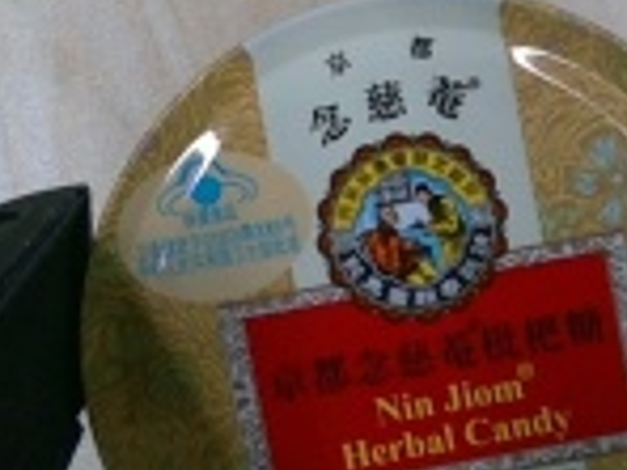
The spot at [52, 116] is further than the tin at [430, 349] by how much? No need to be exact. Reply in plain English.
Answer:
The front-to-back separation from the tin at [430, 349] back to the spot at [52, 116] is 53 mm.
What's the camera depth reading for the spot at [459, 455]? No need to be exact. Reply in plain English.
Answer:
The camera sees the spot at [459, 455] at a depth of 79 mm.
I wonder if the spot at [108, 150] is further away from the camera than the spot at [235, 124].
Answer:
yes
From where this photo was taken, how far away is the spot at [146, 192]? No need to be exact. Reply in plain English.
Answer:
The depth of the spot at [146, 192] is 80 mm.
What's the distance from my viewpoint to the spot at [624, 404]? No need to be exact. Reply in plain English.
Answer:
By my estimate, the spot at [624, 404] is 78 mm from the camera.
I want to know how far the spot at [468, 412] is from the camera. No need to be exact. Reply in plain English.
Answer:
Seen from the camera, the spot at [468, 412] lies at a depth of 79 mm.
